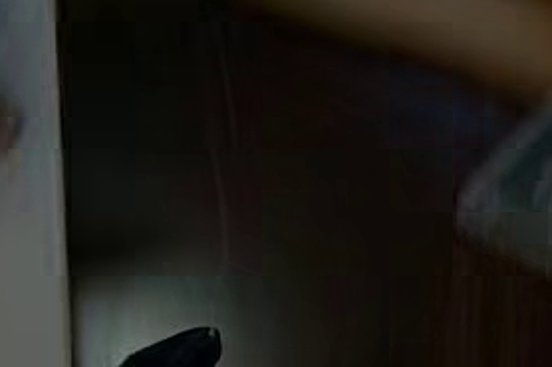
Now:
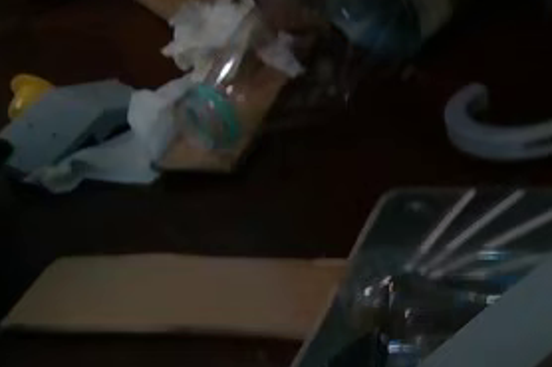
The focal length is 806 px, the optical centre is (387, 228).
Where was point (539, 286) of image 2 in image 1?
on the gripper
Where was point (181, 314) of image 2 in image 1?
[413, 23]
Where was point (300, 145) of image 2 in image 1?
out of view
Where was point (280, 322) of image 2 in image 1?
[533, 65]
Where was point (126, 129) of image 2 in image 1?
out of view
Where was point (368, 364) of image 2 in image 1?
on the gripper
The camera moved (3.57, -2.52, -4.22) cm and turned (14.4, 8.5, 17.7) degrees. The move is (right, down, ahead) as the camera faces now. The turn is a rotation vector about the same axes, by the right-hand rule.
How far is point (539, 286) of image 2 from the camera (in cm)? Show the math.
In image 1: it moves with the camera, so can't triangulate
Estimated depth ≈ 10.1 cm
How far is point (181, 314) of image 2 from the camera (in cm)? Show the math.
In image 1: (413, 23)
Lens distortion: small
With the camera's turn undone = (413, 23) rotated by (-14.4, -8.5, -17.7) degrees = (264, 246)
Disparity in x = 264 - 181 = 83 px
Pixels from centre = 264 - 387 = -123 px
Depth = (focal length × move right - pixels from centre × move ahead) / disparity = (806 × 3.57 - (-123) × (-4.22)) / 83 = (2877.42 - 519.06) / 83 = 2358.36 / 83 = 28.4 cm
